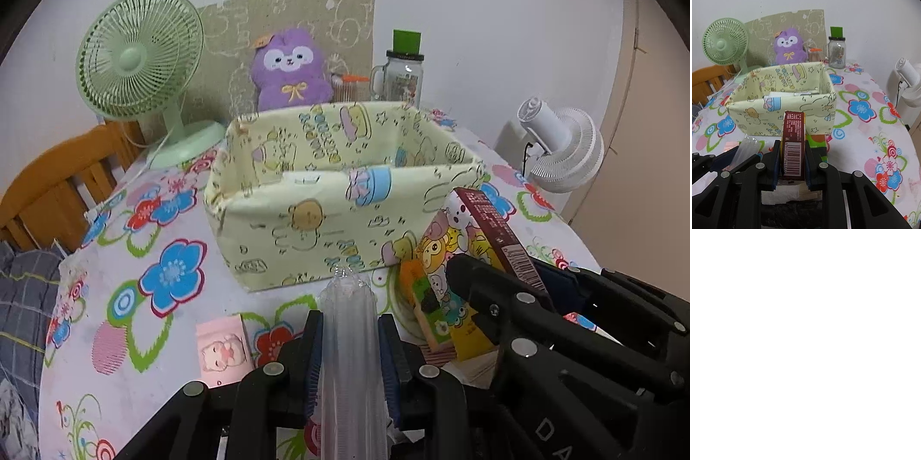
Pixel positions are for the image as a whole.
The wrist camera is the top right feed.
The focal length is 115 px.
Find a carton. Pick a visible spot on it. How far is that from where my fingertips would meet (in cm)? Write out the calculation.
Where the fingertips would meet: pixel (791, 146), depth: about 12.9 cm
Carton: pixel (794, 151), depth: about 9.5 cm
Forward = object depth - fingertip depth = 9.5 - 12.9 = -3.4 cm
Right of the fingertips: about 0.2 cm
Down from the fingertips: about -0.5 cm
Straight-line distance = sqrt(forward^2 + right^2 + down^2) = sqrt((-3.4)^2 + 0.2^2 + (-0.5)^2) = 3.4 cm
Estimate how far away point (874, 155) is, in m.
0.16
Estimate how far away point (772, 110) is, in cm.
17.5
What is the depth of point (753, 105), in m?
0.17
